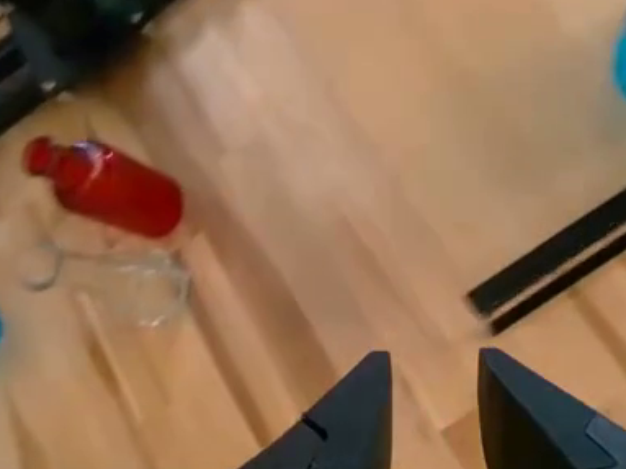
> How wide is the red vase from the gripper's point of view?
0.055 m
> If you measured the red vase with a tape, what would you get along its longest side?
0.128 m
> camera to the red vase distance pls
0.400 m
